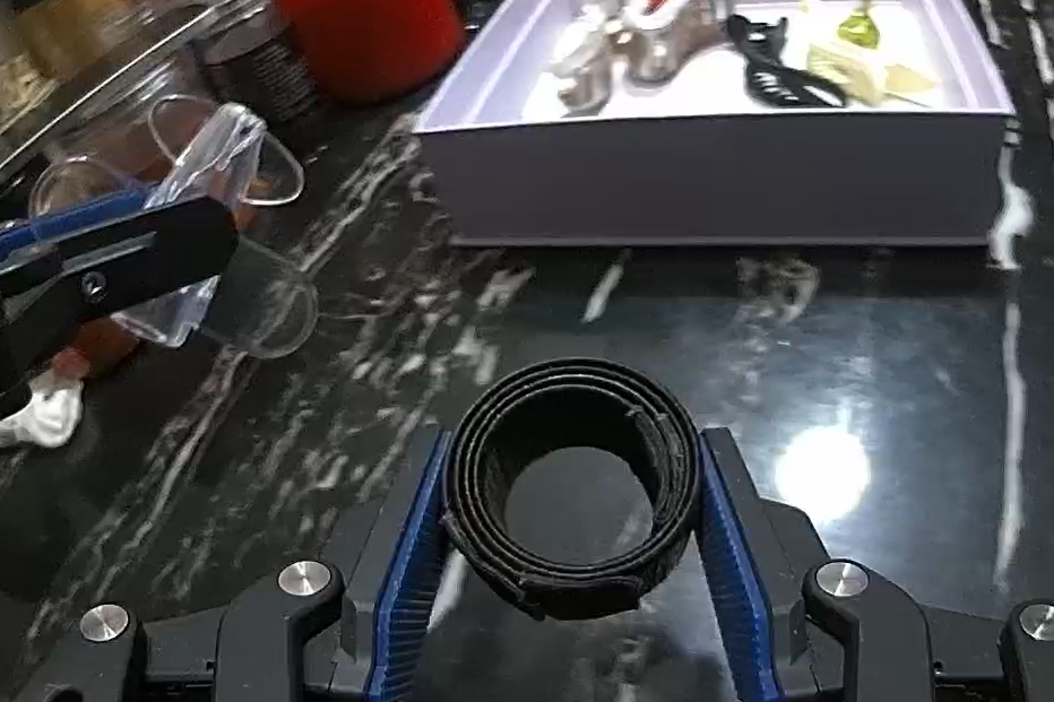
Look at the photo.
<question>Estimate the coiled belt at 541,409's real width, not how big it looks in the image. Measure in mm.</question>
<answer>39 mm</answer>
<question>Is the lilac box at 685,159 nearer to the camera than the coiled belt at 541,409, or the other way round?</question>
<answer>The coiled belt</answer>
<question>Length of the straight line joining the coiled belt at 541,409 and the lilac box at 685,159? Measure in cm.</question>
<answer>14.6 cm</answer>
